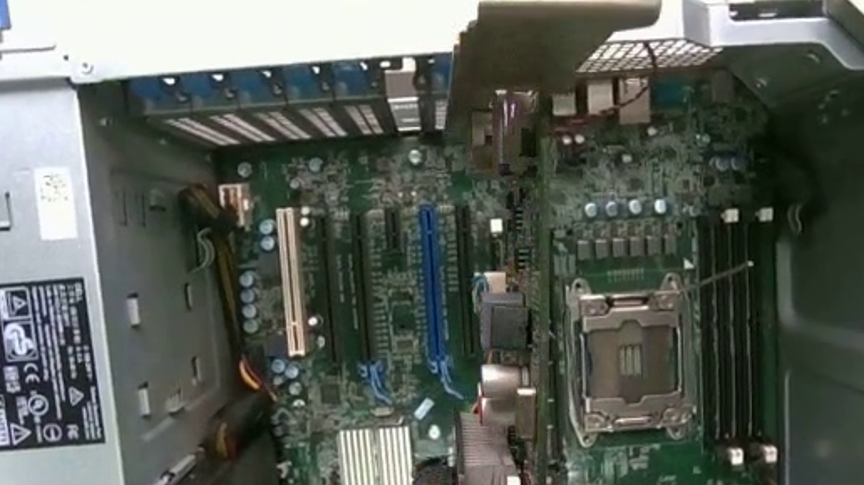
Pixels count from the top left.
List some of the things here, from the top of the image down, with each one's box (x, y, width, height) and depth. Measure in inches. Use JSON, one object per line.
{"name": "black RAM module", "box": [727, 211, 28, 232], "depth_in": 15.5}
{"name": "black RAM module", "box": [697, 216, 25, 227], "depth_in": 15.7}
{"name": "black RAM module", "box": [712, 221, 26, 221], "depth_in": 15.5}

